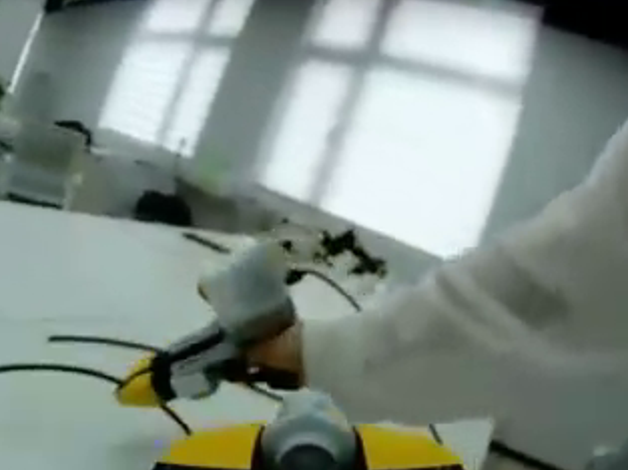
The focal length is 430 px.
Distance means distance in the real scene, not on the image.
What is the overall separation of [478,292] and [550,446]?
252.2 centimetres

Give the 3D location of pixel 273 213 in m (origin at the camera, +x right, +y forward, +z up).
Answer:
(-0.247, 2.609, 0.130)

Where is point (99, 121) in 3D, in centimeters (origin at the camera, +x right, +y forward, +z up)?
(-223.3, 391.1, 118.4)

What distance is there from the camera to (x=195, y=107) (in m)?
3.335

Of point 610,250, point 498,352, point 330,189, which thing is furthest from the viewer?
point 330,189

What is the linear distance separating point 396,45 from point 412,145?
2.391 feet

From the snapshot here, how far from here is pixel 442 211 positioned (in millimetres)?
2455

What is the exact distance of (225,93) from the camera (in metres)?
3.208

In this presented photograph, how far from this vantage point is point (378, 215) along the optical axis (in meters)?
2.634

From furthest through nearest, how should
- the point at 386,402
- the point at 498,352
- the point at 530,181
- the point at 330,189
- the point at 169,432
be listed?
the point at 330,189 > the point at 530,181 > the point at 169,432 > the point at 386,402 > the point at 498,352

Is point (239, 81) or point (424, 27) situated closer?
point (424, 27)

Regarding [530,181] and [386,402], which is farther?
[530,181]

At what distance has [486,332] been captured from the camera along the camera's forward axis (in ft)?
0.873

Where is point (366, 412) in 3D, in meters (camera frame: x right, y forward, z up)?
(0.040, 0.302, -0.135)

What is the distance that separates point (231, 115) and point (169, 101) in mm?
758

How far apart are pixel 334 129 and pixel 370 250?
2.773ft

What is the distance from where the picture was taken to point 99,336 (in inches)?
20.95

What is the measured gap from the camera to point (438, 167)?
8.130 feet

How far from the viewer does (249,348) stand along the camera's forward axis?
1.109ft

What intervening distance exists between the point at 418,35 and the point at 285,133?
115.9 cm

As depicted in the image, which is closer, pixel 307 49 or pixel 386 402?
pixel 386 402

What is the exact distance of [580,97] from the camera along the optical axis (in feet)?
6.818

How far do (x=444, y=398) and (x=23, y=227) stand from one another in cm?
91.6
